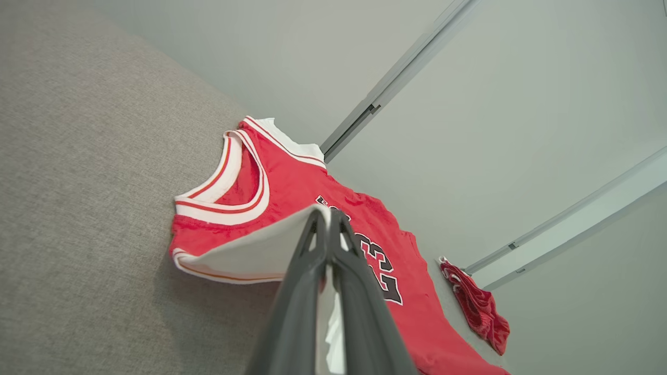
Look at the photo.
### Work out how much farther the point at column 294, row 95 lies from the camera than the point at column 183, row 83 does. No need to be exact.
33 centimetres

